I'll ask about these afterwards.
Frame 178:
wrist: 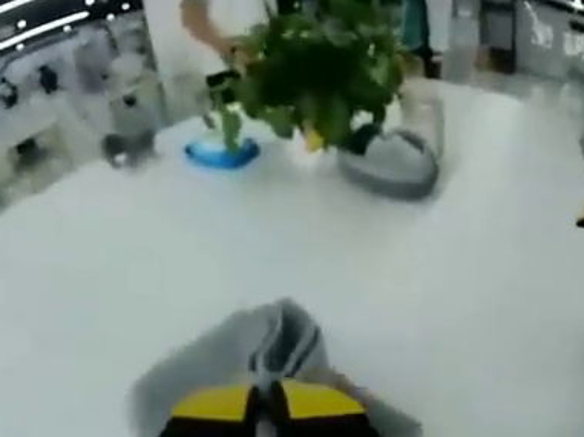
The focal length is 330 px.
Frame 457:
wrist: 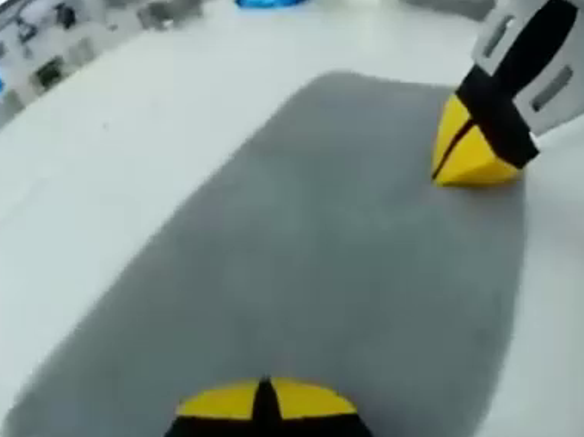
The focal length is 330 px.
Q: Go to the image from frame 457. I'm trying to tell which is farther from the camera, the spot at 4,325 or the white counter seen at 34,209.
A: The white counter seen at 34,209.
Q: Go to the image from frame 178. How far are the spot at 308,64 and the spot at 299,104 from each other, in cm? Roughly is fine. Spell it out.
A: Seven centimetres.
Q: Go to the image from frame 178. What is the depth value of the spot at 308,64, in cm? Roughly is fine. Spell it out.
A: Forty-seven centimetres.
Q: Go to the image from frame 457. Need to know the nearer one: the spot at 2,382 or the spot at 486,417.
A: The spot at 486,417.
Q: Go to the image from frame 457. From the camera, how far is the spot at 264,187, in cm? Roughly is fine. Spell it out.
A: Twenty centimetres.
